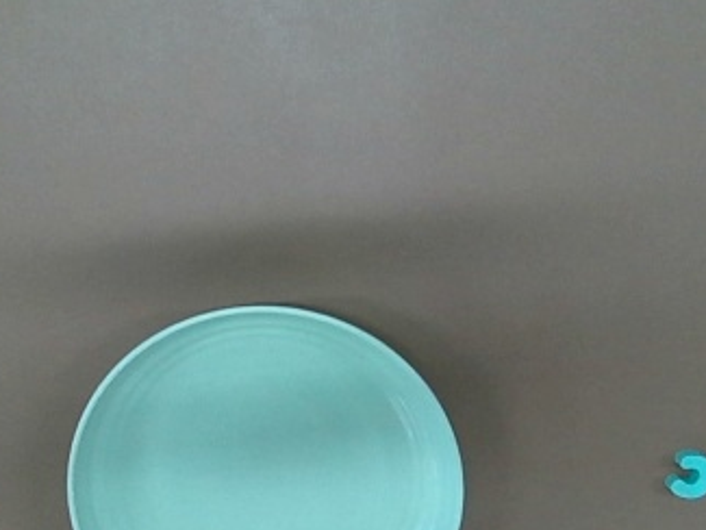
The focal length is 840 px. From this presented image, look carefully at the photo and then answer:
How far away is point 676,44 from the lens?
0.412 m

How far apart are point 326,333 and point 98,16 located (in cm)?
18.3

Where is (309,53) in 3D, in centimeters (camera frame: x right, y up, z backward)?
(-2.1, 9.9, -40.0)

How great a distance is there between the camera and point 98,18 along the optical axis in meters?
0.391

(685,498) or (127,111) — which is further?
(685,498)

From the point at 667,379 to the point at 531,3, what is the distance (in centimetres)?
20.0

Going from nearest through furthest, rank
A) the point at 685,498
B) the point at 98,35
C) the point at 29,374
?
1. the point at 98,35
2. the point at 29,374
3. the point at 685,498

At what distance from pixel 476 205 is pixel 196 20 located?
0.523 ft

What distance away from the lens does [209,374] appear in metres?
0.419

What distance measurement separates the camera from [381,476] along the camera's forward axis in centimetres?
43.4

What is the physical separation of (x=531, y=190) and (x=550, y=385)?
10.1cm

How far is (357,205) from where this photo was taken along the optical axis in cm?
41.4

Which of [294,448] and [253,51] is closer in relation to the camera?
[253,51]

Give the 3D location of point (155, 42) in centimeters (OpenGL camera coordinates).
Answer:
(-9.3, 10.4, -39.4)

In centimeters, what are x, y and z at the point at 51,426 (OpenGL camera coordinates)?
(-15.7, -8.4, -42.3)

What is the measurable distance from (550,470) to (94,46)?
12.31 inches

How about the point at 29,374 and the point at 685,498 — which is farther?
the point at 685,498

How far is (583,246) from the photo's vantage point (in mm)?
426

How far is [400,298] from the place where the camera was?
424 millimetres

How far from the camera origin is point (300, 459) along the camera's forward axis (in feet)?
1.413

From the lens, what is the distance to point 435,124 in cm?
41.0

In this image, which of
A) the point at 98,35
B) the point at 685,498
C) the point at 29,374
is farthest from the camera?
the point at 685,498

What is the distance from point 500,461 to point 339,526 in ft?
0.299
